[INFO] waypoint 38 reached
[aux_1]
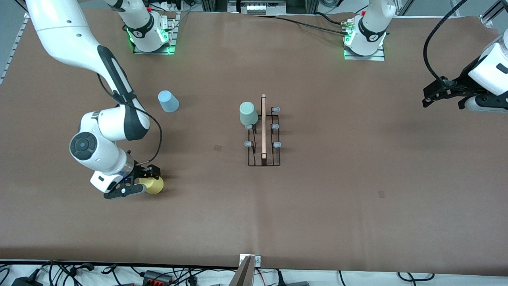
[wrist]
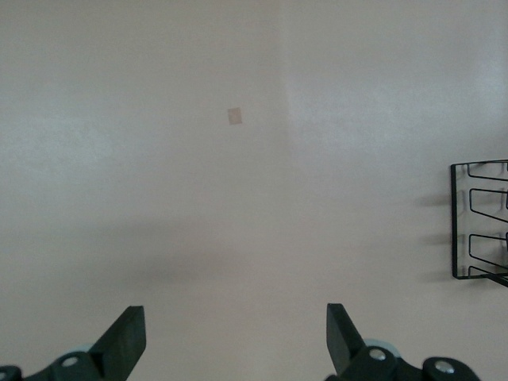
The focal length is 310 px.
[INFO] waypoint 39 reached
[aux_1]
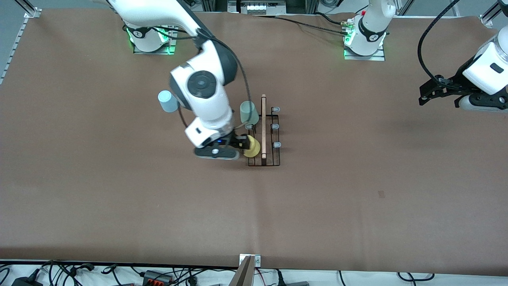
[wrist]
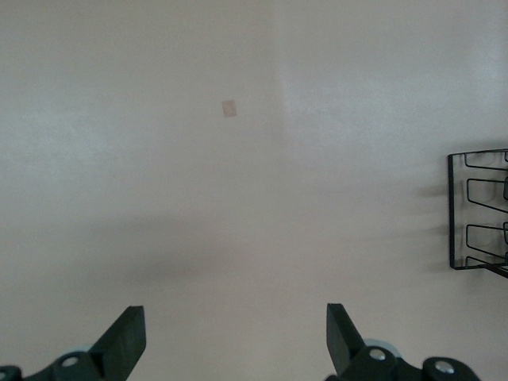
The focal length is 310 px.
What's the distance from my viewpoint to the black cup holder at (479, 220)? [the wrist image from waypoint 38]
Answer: 23.3 inches.
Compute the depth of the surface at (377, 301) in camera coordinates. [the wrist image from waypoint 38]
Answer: 23.8 inches.
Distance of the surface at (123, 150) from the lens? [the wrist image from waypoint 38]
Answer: 22.8 inches.
